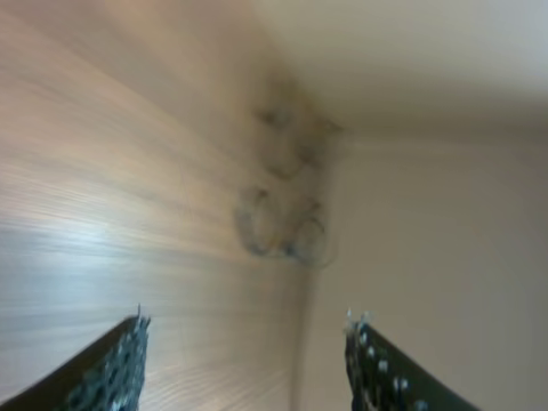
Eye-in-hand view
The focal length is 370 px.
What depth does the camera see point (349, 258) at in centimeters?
99.3
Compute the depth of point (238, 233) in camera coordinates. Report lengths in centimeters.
59.4
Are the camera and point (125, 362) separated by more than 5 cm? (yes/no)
Yes
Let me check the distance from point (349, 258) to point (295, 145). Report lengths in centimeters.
36.6
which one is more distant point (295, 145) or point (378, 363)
point (295, 145)
